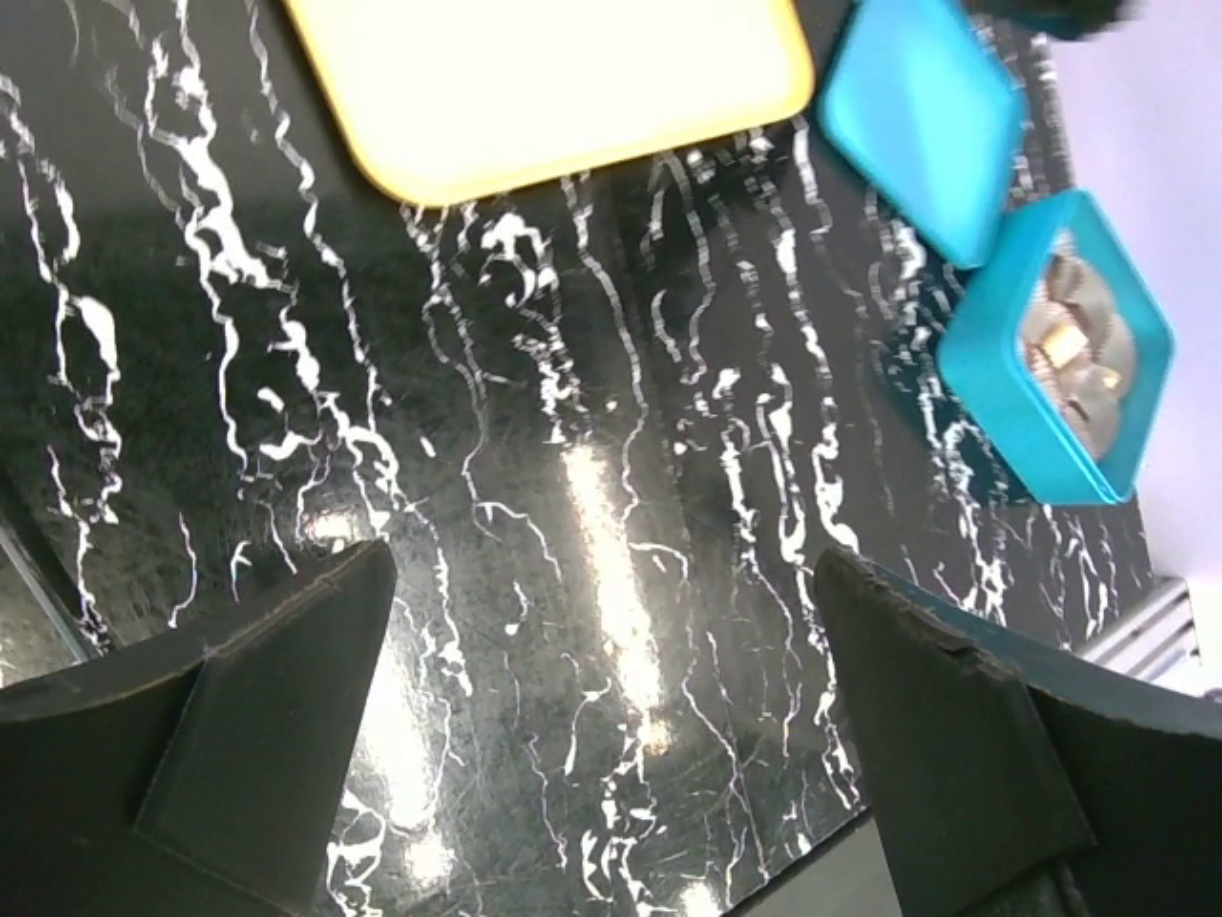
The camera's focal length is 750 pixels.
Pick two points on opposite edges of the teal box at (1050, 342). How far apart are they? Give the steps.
Actual size ≈ 21.4 cm
Endpoints: (994, 247), (1133, 483)
Size in pixels = sqrt((1133 - 994)^2 + (483 - 247)^2) = 274 px
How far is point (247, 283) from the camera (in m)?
0.308
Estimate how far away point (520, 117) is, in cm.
37.5
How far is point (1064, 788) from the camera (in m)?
0.070
